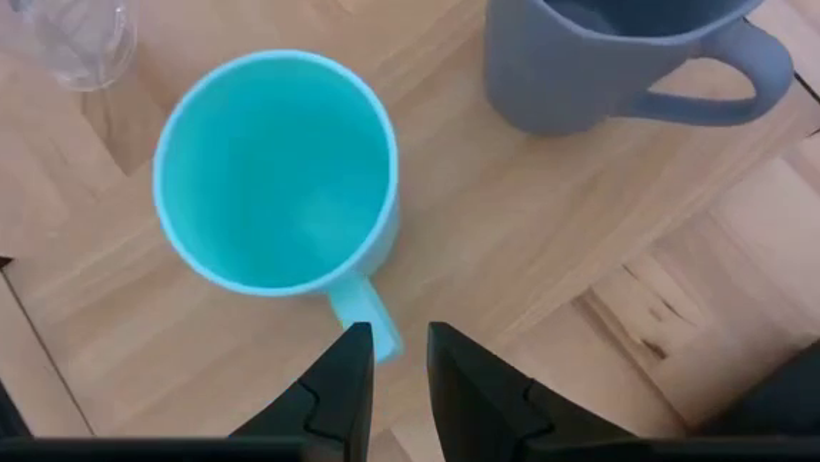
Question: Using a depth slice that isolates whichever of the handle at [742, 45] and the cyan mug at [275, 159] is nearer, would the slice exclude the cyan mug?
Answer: yes

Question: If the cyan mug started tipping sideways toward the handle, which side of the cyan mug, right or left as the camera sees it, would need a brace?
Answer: right

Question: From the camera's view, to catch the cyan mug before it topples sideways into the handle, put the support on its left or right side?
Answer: right

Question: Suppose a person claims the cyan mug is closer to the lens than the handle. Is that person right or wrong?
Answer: wrong

